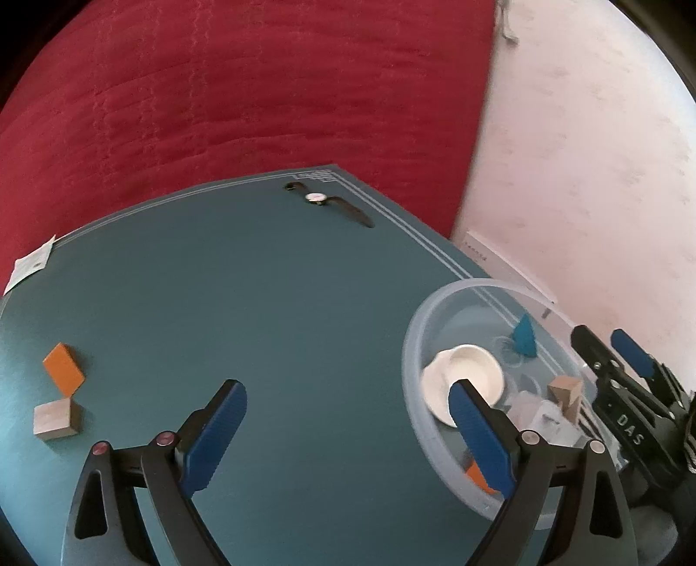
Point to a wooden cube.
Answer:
(57, 418)

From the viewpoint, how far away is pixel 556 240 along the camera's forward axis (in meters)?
0.58

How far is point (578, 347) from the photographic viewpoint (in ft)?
0.44

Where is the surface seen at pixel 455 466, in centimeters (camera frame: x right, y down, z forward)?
(5.7, 8.7, 11.8)

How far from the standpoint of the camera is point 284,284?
251mm

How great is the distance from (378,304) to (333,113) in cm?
45.9

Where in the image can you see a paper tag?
[31, 264]

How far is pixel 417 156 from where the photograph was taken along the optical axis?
0.63m

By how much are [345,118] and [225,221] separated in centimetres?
36.3

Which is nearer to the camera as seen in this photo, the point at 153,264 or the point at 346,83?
the point at 153,264

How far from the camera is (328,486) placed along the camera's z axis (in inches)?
5.22

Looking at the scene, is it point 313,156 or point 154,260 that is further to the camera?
point 313,156

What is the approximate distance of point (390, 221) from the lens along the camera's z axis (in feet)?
1.21

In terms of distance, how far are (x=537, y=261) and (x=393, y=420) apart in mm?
759

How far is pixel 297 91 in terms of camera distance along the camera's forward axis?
39.2 cm

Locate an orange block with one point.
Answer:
(64, 368)

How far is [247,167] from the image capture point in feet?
1.50

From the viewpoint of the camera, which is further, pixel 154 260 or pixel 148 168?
pixel 148 168

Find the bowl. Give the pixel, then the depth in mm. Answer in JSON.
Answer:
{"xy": [418, 331], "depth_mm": 182}

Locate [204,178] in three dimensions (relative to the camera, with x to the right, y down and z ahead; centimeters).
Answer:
(-28.1, -24.7, 42.4)

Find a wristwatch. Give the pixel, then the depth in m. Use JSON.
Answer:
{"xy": [326, 200], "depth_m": 0.375}

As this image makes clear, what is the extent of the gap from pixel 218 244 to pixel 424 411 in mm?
280
